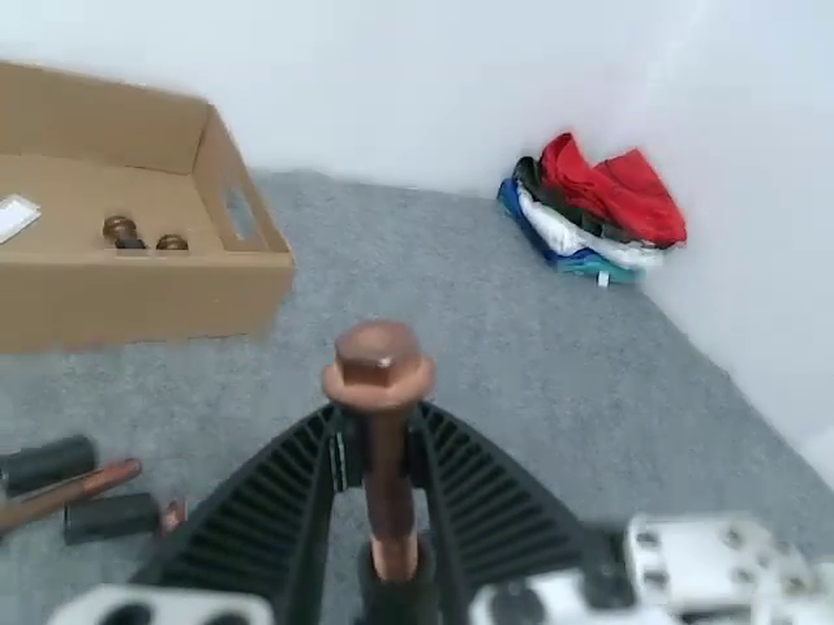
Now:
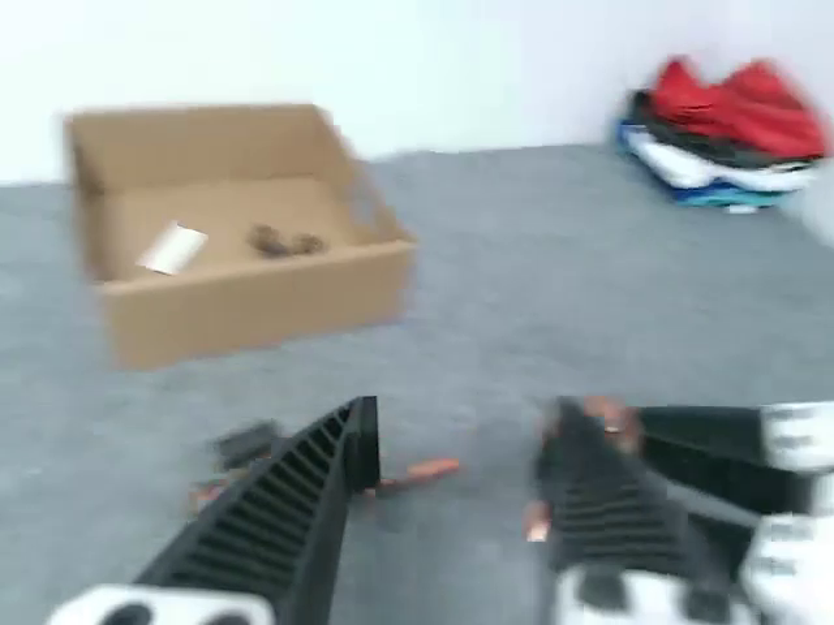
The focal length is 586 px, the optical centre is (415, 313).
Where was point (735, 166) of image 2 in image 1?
[602, 240]
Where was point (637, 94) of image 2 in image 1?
[527, 161]
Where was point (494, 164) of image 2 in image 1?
[385, 199]
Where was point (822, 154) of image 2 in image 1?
[676, 241]
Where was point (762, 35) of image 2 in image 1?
[638, 129]
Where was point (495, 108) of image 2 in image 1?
[394, 144]
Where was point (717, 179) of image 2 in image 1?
[586, 249]
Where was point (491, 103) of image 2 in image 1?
[390, 138]
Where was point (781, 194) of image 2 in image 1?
[640, 273]
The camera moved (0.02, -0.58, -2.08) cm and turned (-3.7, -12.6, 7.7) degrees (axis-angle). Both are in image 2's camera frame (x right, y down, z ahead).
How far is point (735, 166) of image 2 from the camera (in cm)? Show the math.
Same point in image 1: (602, 240)
Lens distortion: small
Corrected for the turn = (602, 240) rotated by (3.7, 12.6, -7.7) degrees = (744, 155)
Shift in y = 155 − 166 = -11 px
Pixels from centre = 155 − 313 = -158 px
Depth = (focal length × move down − pixels from centre × move ahead) ÷ shift = (586 × (-0.58) − (-158) × (-2.08)) ÷ (-11) = (-339.88 − 328.64) ÷ (-11) = -668.52 ÷ (-11) = 60.8 cm
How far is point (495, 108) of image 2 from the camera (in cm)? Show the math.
Same point in image 1: (394, 144)
Lens distortion: small
Corrected for the turn = (394, 144) rotated by (3.7, 12.6, -7.7) degrees = (499, 95)
Shift in y = 95 − 108 = -13 px
Pixels from centre = 95 − 313 = -218 px
Depth = (focal length × move down − pixels from centre × move ahead) ÷ shift = (586 × (-0.58) − (-218) × (-2.08)) ÷ (-13) = (-339.88 − 453.44) ÷ (-13) = -793.32 ÷ (-13) = 61.0 cm
